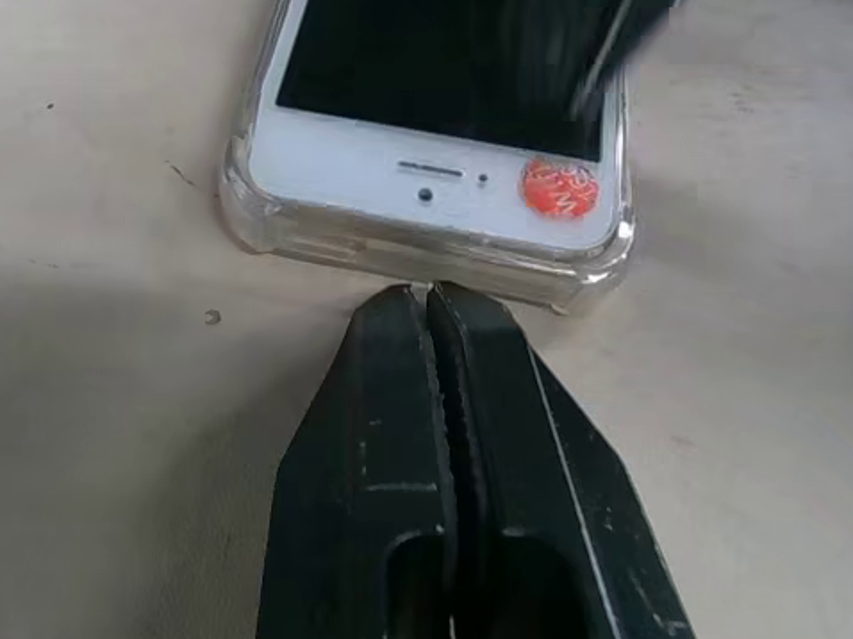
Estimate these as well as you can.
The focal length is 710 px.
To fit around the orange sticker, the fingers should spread 1 centimeter.
